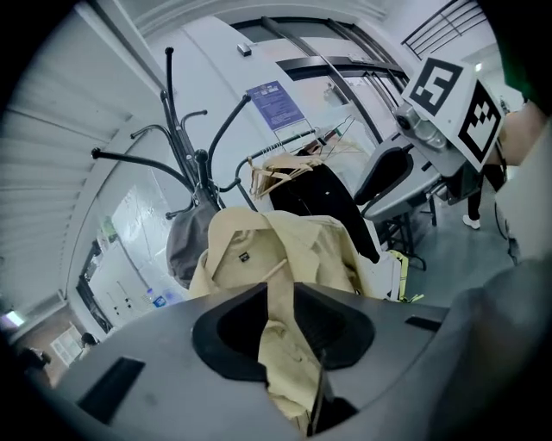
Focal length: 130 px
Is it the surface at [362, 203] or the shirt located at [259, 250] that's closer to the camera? Should be the surface at [362, 203].
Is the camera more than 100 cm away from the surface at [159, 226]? no
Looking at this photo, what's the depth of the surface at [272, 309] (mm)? It's about 256 mm away.
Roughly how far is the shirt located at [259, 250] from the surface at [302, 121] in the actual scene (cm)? Roughly 107.7 cm in a straight line.
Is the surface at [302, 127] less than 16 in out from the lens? no
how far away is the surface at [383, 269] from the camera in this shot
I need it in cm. Looks like 91.8 cm.
